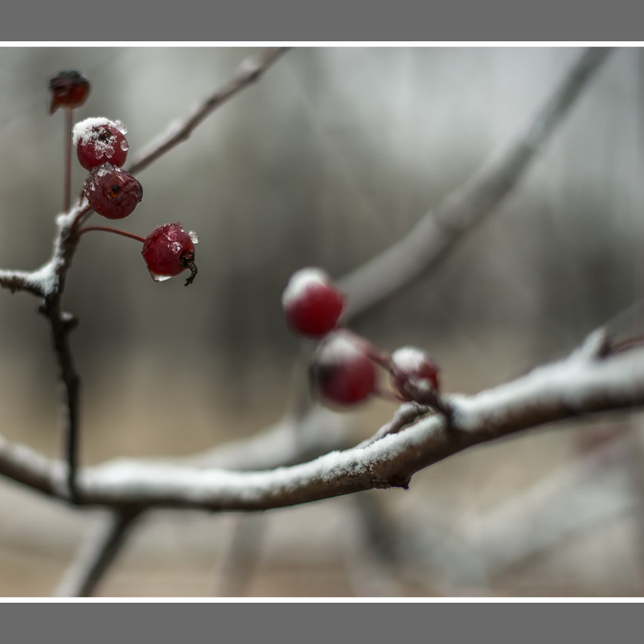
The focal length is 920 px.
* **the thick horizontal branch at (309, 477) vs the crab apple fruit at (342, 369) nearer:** thick horizontal branch
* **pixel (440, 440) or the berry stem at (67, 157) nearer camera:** pixel (440, 440)
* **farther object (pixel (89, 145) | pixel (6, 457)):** pixel (6, 457)
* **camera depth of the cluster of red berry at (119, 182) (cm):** 13
